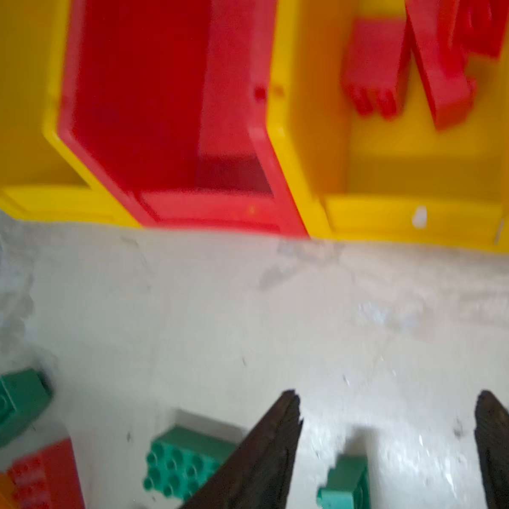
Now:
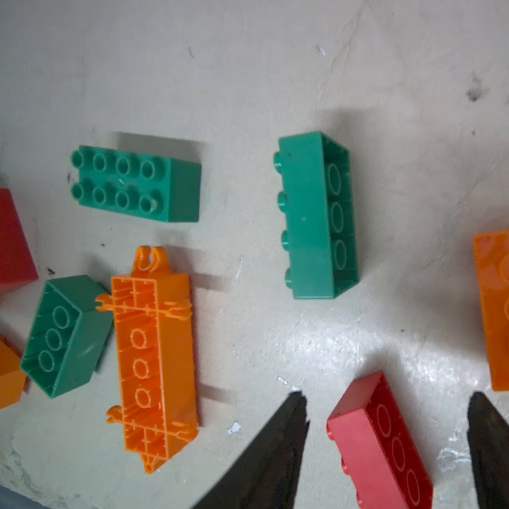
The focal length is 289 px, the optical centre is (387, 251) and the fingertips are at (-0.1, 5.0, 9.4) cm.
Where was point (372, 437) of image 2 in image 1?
out of view
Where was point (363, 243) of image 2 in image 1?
out of view
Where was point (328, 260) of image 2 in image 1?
out of view
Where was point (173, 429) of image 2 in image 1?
out of view
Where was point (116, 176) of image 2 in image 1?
[181, 471]
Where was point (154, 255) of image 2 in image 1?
out of view
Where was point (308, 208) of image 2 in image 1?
out of view
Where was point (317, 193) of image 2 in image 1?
out of view
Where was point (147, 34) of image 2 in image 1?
[209, 340]
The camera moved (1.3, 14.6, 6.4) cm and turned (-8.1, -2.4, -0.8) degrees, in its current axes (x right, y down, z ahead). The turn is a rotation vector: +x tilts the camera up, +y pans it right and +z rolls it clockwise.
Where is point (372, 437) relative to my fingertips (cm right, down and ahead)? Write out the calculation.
In image 1: out of view, so can't triangulate
Depth ≈ 12.0 cm
Right of the camera ≈ -0.6 cm
Down from the camera ≈ 7.2 cm
Offset = (right, down, depth) - fingertips = (-0.6, 7.2, 12.0) - (-0.1, 5.0, 9.4) = (-0.5, 2.2, 2.6) cm
Would the fingertips close on that exact spot? no
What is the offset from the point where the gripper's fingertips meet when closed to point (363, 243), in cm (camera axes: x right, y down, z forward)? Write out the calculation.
In image 1: out of view, so can't triangulate
Depth ≈ 14.6 cm
Right of the camera = (x - centre x) * depth / focal length = (363 - 387) * 14.6 / 289 = -1.2 cm
Down from the camera = (y - centre y) * depth / focal length = (243 - 251) * 14.6 / 289 = -0.4 cm
Offset = (right, down, depth) - fingertips = (-1.2, -0.4, 14.6) - (-0.1, 5.0, 9.4) = (-1.1, -5.4, 5.2) cm
Would the fingertips close on that exact spot? no
